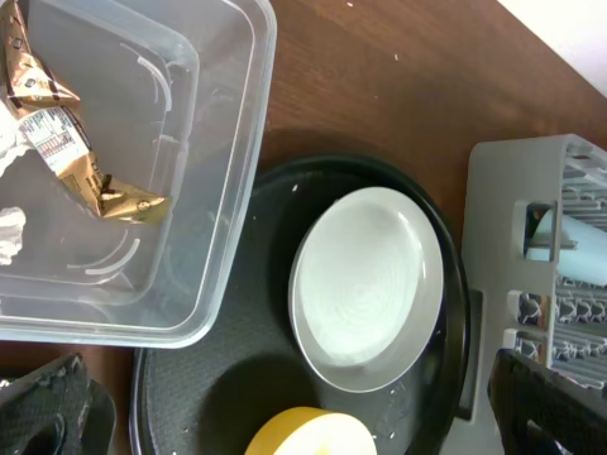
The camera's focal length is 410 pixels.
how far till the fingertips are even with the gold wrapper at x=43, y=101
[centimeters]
15.2
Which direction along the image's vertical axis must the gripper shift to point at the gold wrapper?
up
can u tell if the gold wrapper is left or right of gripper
left
